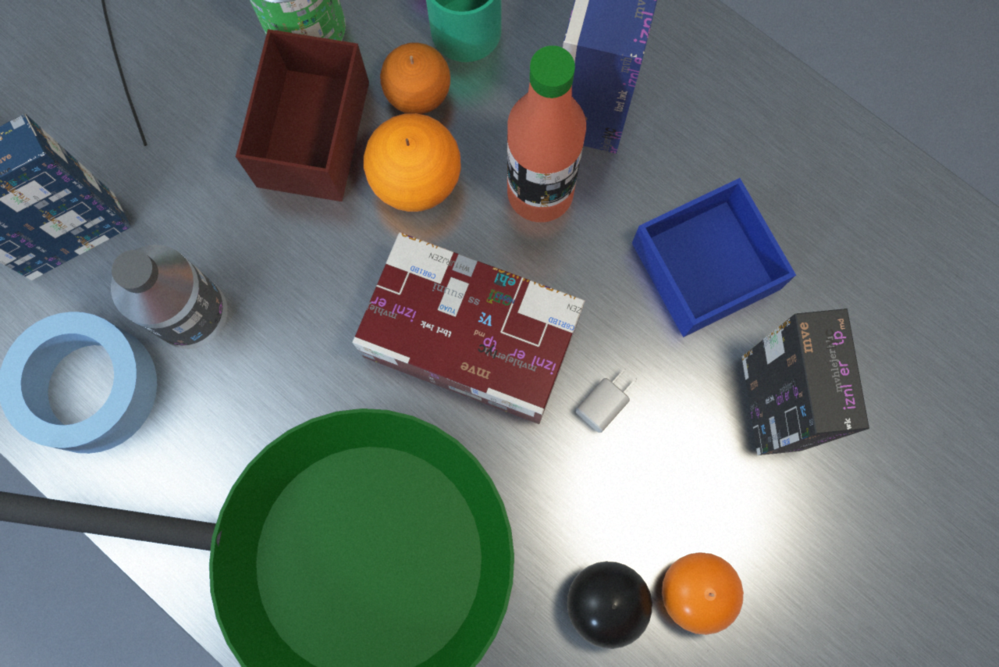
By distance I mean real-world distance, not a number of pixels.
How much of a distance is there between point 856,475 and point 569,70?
1.392 feet

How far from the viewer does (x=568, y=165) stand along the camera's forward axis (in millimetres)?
749

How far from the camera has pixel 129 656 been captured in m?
1.691

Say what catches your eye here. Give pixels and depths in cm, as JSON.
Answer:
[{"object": "bin", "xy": [303, 115], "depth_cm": 88.5}, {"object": "ball", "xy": [609, 604], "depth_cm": 72.8}]

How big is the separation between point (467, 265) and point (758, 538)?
331mm

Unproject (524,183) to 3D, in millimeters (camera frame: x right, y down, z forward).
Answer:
(20, -122, 784)

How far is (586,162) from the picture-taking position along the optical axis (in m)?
0.876

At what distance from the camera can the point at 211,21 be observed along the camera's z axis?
0.910 metres

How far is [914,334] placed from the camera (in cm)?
84.0

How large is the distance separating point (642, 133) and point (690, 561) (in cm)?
38.3

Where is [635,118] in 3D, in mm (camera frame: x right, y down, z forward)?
(125, -197, 885)

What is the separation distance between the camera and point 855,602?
2.597 feet

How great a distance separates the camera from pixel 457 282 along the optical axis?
786mm

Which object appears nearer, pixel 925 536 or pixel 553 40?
pixel 925 536

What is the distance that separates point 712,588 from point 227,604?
378 millimetres

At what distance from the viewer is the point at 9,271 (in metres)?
0.858

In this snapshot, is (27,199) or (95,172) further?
(95,172)

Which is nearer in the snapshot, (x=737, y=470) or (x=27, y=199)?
(x=27, y=199)
